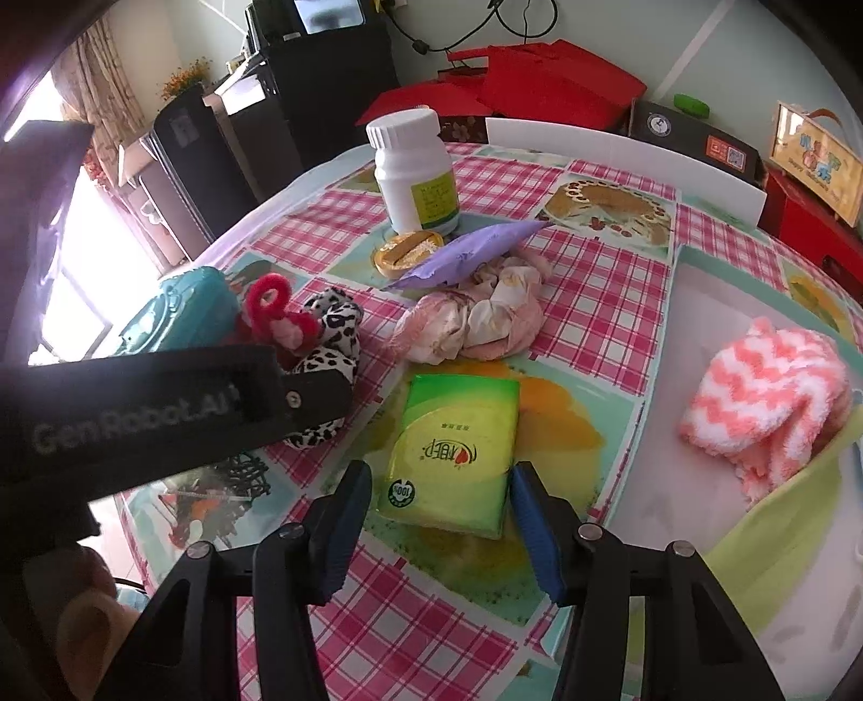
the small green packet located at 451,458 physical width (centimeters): 4.4
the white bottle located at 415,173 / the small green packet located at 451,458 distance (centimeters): 18.8
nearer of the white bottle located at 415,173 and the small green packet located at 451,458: small green packet
